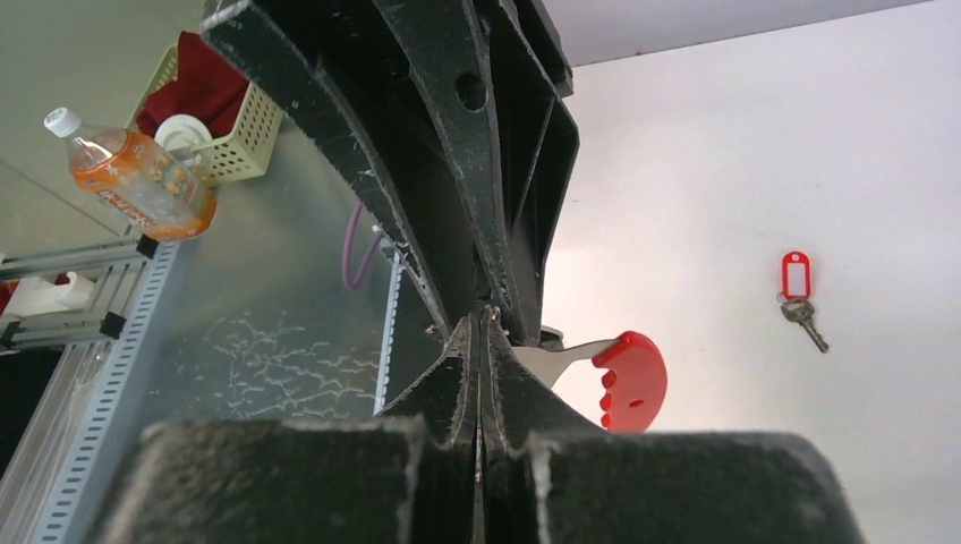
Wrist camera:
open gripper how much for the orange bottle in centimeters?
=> 9.5 cm
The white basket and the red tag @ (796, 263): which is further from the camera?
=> the white basket
